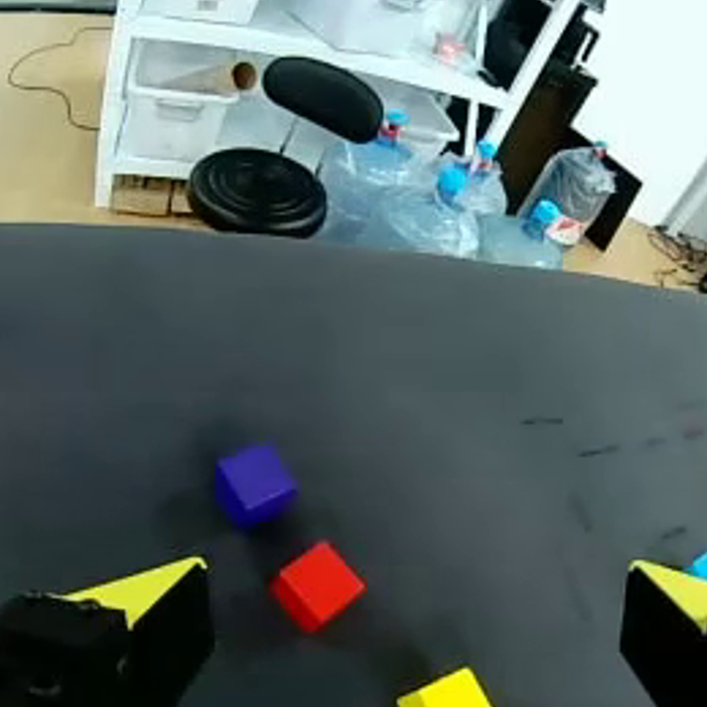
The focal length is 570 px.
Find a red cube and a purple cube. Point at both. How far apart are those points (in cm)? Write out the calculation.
Red cube: pixel (319, 585), depth ≈ 24.8 cm
Purple cube: pixel (259, 490), depth ≈ 26.8 cm
Gap across the image ≈ 5.1 cm
Depth gap = 26.8 - 24.8 = 2.0 cm
Distance = √(gap across the image² + depth gap²) = √(5.1² + 2.0²) = 5.5 cm
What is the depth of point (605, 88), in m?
2.139
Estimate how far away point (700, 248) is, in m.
2.954
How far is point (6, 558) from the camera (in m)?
0.210
